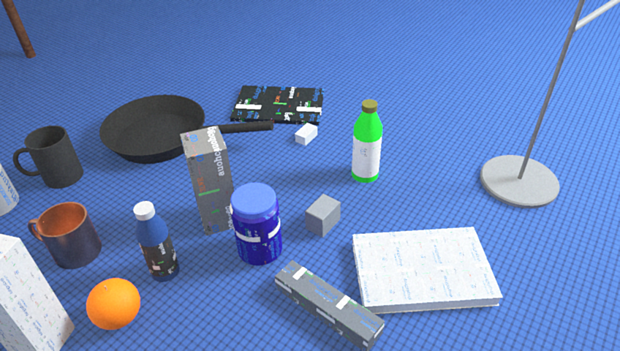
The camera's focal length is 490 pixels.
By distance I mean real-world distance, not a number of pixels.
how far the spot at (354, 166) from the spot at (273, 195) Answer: ~26.2 centimeters
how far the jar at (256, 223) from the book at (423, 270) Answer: ~29.5 centimeters
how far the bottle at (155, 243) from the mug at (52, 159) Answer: ~36.8 centimeters
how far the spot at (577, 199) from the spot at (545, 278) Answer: ~23.1 centimeters
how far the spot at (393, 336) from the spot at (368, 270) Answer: ~11.5 centimeters
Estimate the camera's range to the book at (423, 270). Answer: ~84.0 centimeters
